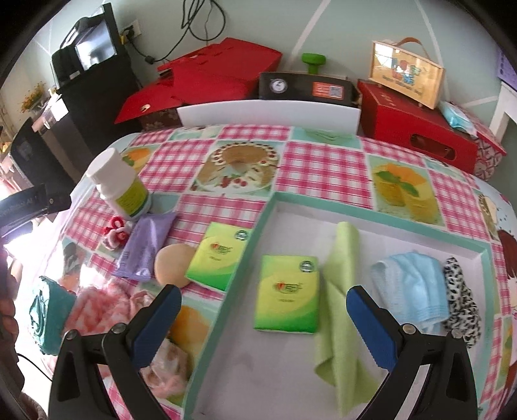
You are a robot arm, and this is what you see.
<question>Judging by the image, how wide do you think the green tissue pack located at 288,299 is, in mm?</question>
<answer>roughly 46mm</answer>
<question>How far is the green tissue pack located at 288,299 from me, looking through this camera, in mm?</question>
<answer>roughly 139mm</answer>
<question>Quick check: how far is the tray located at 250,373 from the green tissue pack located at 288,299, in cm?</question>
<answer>roughly 7.1cm</answer>
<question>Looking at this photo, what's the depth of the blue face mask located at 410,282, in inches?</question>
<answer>roughly 5.2in</answer>
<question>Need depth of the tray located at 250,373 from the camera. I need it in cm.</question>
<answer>roughly 12.8cm</answer>
